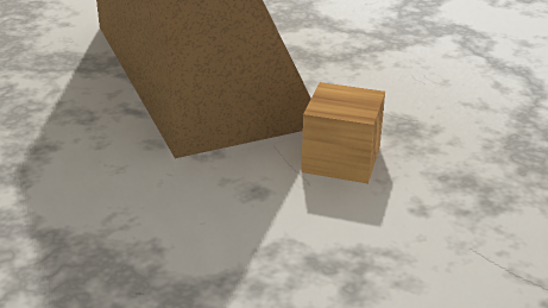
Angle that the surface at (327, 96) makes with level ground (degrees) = 0
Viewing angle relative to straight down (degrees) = 57
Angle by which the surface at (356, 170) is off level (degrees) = 90
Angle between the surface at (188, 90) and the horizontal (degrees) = 90
